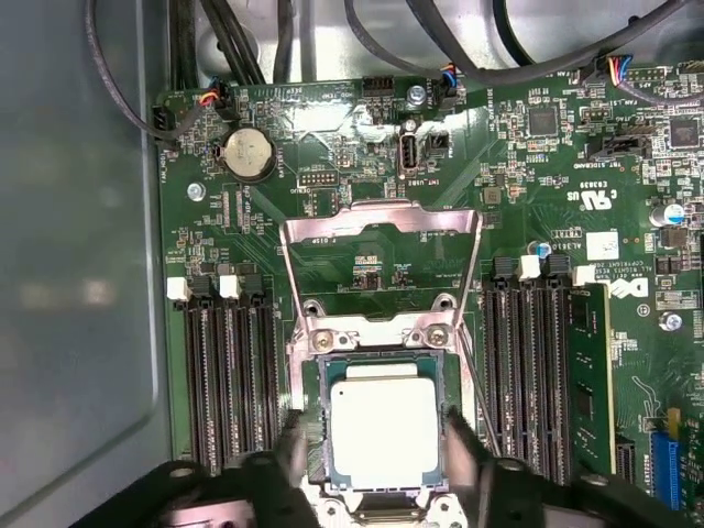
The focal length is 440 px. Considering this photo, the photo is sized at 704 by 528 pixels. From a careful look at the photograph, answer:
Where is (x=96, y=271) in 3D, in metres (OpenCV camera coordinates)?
(-0.085, 0.000, 0.144)

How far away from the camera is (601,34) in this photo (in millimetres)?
192

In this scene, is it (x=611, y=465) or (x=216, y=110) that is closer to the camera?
(x=611, y=465)

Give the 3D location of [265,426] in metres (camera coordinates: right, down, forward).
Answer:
(-0.035, 0.064, 0.181)

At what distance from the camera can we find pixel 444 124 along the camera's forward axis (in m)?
0.18

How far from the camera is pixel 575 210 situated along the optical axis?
0.18m

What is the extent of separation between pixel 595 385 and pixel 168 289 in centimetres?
16.2

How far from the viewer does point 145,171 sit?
0.585 feet

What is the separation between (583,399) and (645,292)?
0.180ft

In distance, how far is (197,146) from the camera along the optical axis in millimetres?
184

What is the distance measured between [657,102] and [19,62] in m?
0.21

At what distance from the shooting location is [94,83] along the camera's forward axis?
5.80 inches

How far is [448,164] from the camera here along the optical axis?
7.13 inches

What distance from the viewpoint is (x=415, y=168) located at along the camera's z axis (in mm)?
170

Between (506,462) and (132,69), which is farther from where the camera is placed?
(132,69)

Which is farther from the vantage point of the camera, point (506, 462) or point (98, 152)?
point (98, 152)

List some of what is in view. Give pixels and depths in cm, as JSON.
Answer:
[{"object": "cpu", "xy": [383, 426], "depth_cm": 17.4}]

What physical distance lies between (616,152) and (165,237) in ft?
0.61
